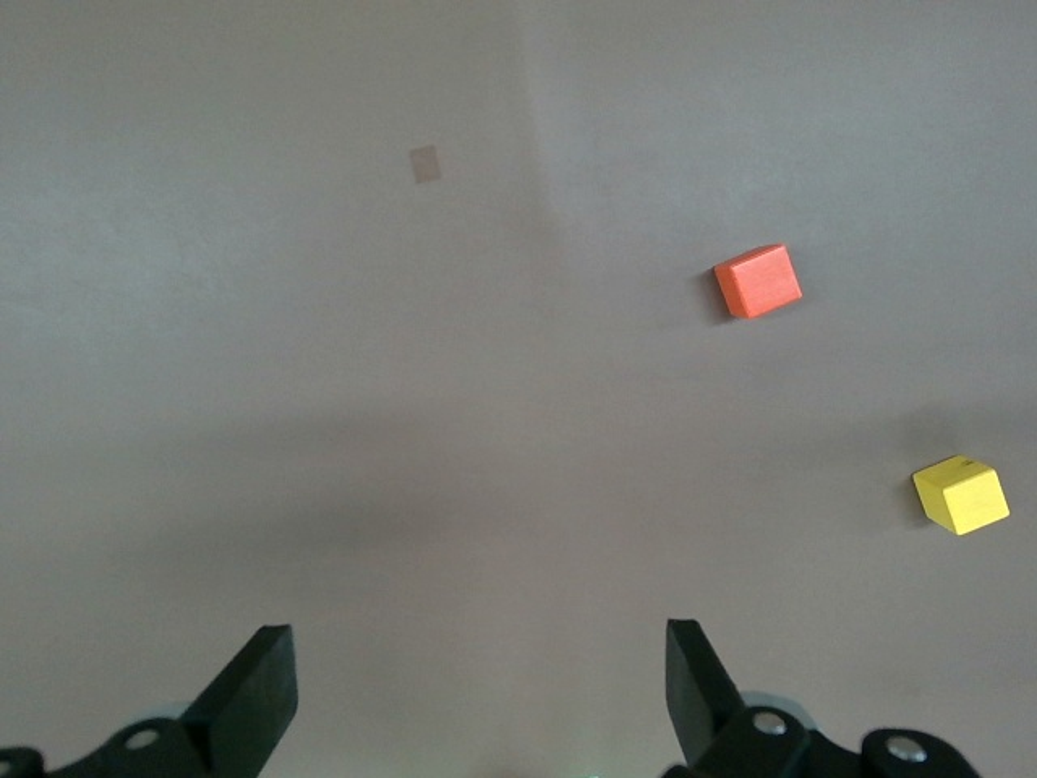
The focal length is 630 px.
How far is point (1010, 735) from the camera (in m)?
0.653
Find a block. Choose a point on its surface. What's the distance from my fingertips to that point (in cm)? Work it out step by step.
Where the fingertips would meet: at (484, 633), depth ≈ 16.4 cm
Block: at (960, 490), depth ≈ 55.9 cm
Forward = object depth - fingertip depth = 55.9 - 16.4 = 39.5 cm
Right of the fingertips ≈ 40.2 cm
Down from the fingertips ≈ 2.2 cm
Straight-line distance = √(forward² + right² + down²) = √(39.5² + 40.2² + 2.2²) = 56.4 cm
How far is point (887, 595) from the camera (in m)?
0.626
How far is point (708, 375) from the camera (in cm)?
58.6
